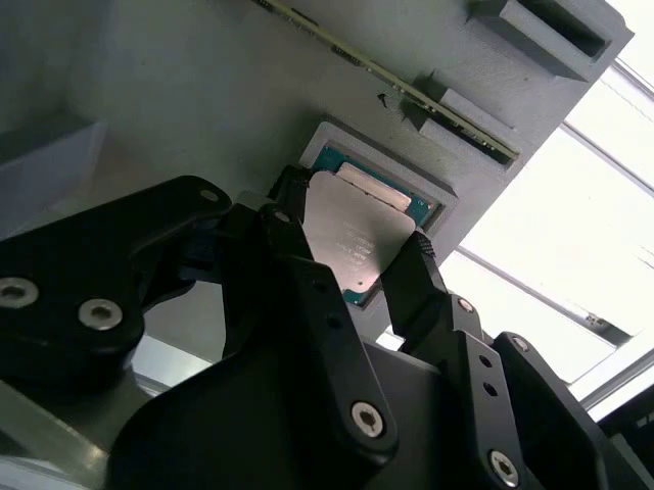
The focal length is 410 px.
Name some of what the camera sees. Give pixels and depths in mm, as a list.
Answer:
- thin green-edged strip [387, 76]: 117 mm

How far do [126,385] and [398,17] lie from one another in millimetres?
127

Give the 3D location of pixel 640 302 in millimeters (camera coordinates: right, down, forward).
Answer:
(149, 29, 189)

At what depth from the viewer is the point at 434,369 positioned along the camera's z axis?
9.7 centimetres

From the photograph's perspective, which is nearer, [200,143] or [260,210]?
[260,210]

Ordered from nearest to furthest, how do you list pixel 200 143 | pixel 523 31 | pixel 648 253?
1. pixel 523 31
2. pixel 200 143
3. pixel 648 253

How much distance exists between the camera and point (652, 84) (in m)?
0.143

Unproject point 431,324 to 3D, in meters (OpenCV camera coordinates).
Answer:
(0.033, 0.025, 0.124)

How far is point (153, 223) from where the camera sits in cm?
8.9

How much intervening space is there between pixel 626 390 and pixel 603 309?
60mm

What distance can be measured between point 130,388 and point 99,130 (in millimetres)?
116

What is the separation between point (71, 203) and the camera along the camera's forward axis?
0.534ft

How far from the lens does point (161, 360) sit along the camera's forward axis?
213 mm

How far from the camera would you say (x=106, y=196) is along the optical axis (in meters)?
0.161

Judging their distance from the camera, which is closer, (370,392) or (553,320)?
(370,392)

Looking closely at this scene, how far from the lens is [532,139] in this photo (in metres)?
0.145

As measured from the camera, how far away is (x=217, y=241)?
0.106 m
